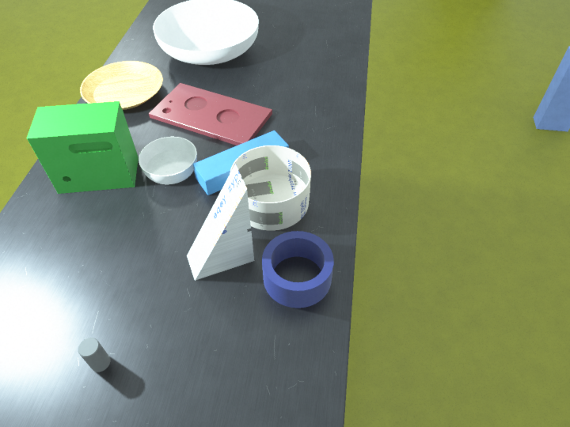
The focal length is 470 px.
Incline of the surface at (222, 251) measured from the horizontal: 90°
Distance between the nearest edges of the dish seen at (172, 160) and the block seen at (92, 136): 1 centimetre
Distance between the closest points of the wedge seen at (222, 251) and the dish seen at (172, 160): 15 centimetres
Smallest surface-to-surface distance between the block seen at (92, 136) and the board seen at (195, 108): 10 centimetres
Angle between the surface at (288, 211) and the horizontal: 89°
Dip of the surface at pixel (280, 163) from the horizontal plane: 89°
